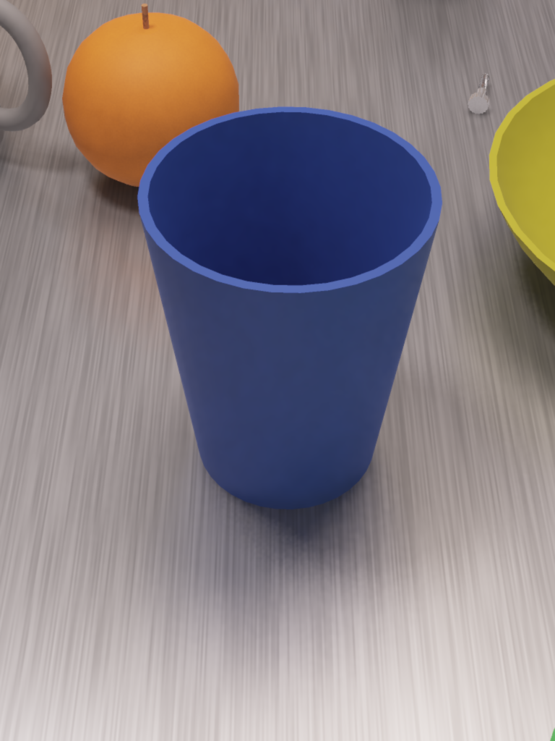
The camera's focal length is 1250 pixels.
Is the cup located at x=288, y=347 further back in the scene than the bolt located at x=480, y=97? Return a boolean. False
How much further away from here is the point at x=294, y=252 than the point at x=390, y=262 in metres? ~0.084m
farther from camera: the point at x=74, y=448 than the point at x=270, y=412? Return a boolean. True
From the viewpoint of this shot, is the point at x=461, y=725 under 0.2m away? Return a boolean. False
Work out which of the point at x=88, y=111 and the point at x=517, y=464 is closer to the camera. The point at x=517, y=464
